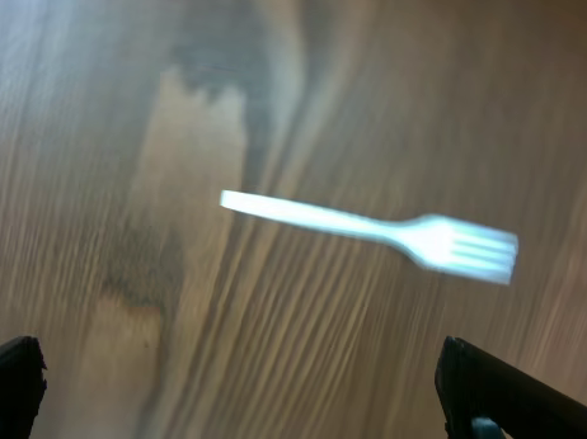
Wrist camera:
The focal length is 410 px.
lateral offset of the white plastic fork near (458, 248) from the gripper fingers?
(A) right: 13 cm
(B) left: 13 cm
A
How far in front of the end effector tip, along its axis, is the white plastic fork?
(A) 15 cm
(B) 2 cm
(C) 7 cm
(D) 3 cm
A
